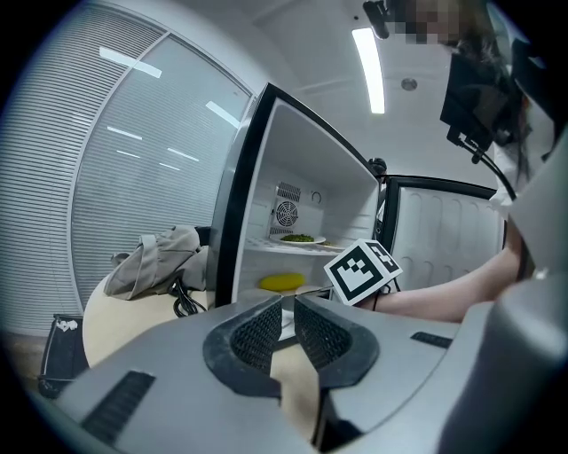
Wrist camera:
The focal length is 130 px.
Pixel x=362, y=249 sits 15.6 cm from the camera.
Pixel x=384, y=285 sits 13.0 cm from the camera.
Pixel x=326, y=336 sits 6.6 cm from the camera.
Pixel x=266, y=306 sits 8.4 cm from the camera.
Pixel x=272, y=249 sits 23.9 cm from the camera.
